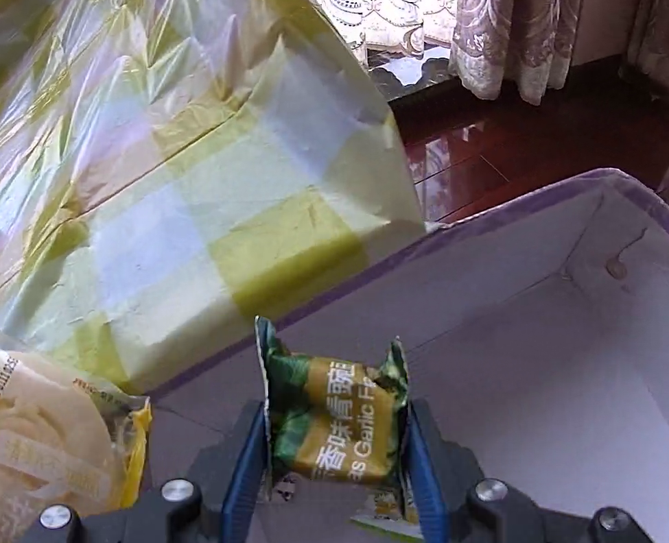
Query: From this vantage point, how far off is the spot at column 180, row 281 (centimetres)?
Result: Looks like 17.6 centimetres.
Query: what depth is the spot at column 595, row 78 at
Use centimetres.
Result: Close to 113.0 centimetres.
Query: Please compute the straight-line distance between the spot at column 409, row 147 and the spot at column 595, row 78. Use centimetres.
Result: ~77.2 centimetres
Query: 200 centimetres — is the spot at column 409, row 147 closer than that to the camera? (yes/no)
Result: Yes
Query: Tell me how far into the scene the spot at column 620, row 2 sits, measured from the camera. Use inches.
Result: The camera is 34.5 inches from the spot at column 620, row 2.
